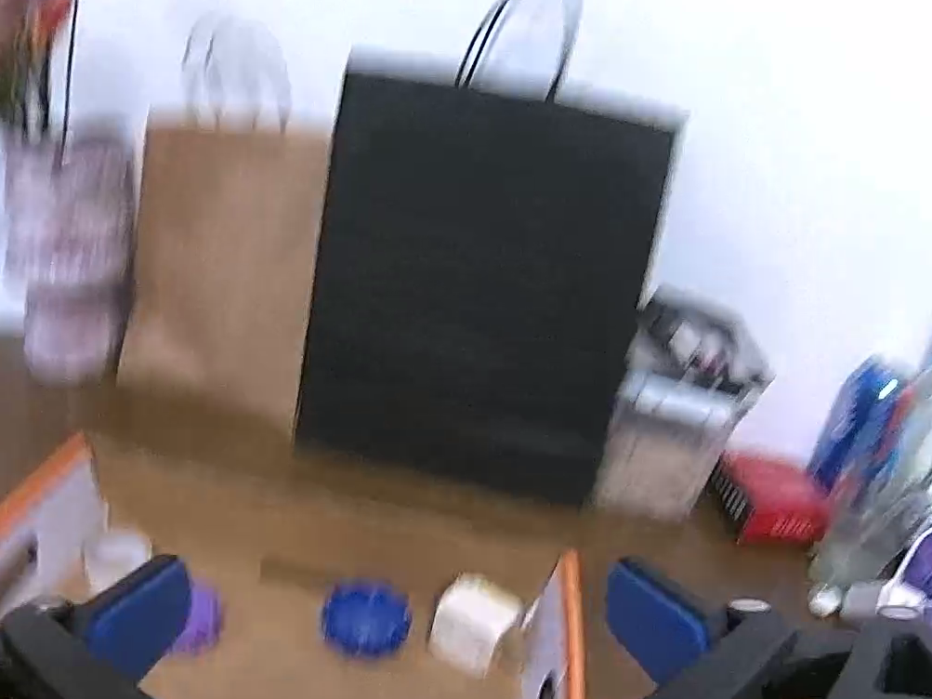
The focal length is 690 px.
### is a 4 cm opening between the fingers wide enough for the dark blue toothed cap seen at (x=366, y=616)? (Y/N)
N.

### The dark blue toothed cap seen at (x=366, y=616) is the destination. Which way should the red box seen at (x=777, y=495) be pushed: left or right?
Left.

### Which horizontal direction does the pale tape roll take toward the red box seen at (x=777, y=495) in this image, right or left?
Right.

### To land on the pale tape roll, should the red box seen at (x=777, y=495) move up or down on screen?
Down.

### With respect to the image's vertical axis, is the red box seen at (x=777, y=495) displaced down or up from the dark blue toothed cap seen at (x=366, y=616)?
Up.

